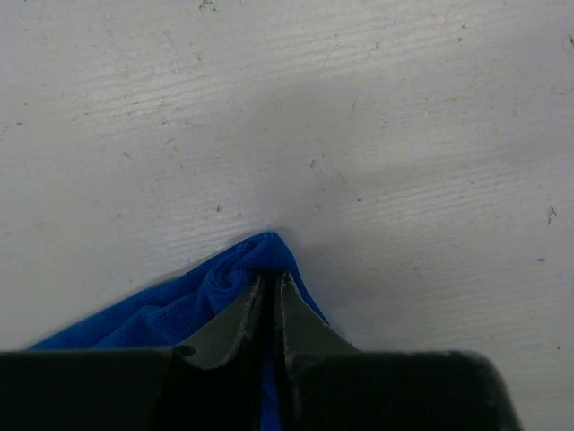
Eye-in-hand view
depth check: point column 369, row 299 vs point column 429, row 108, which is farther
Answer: point column 369, row 299
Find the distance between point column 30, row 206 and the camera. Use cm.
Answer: approx. 15.4 cm
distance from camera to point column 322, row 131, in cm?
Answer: approx. 13.8 cm
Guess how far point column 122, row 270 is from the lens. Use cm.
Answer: approx. 16.1 cm
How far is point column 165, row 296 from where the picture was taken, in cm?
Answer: approx. 15.8 cm
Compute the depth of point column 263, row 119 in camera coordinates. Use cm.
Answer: approx. 13.7 cm
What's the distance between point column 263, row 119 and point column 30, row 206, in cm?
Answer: approx. 11.2 cm
